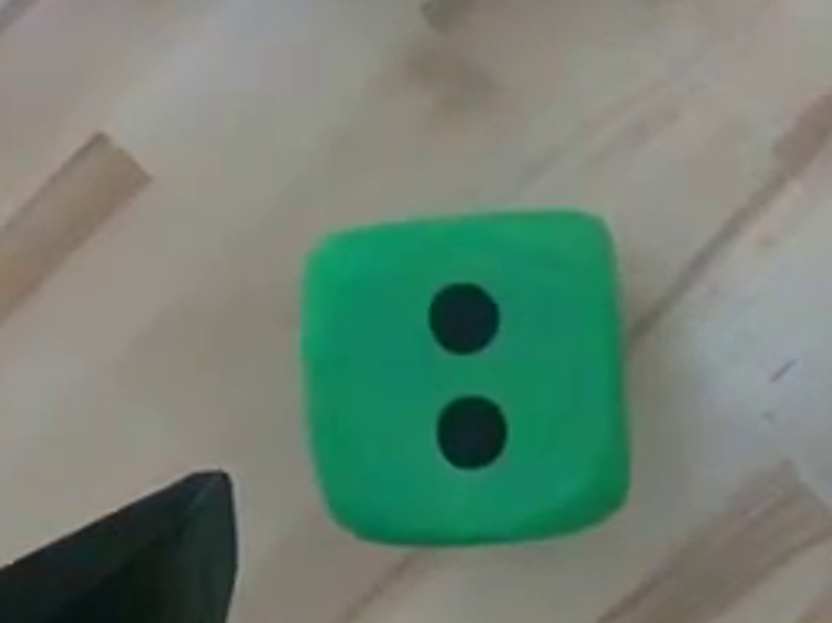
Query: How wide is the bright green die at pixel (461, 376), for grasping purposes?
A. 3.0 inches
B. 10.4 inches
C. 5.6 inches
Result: A
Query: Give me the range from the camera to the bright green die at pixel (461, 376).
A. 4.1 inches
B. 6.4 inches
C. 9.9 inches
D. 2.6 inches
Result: C
